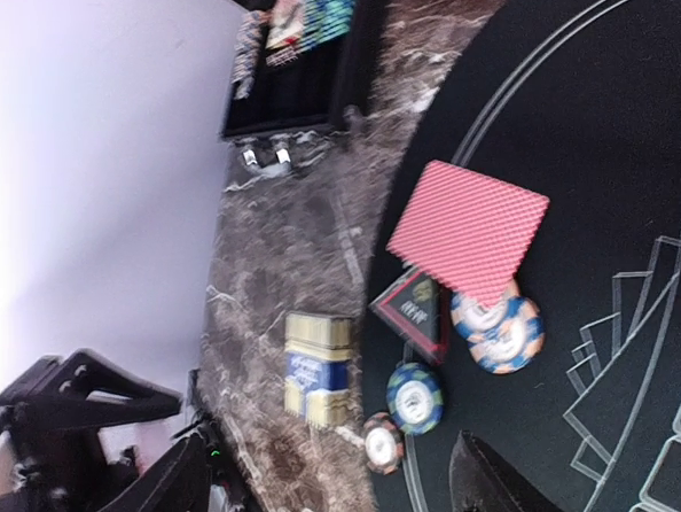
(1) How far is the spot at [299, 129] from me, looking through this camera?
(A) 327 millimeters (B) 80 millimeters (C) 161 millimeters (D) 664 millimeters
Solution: A
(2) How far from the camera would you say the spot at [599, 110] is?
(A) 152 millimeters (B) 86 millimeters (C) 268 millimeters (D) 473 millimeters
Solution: A
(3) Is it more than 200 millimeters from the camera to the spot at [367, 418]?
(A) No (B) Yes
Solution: B
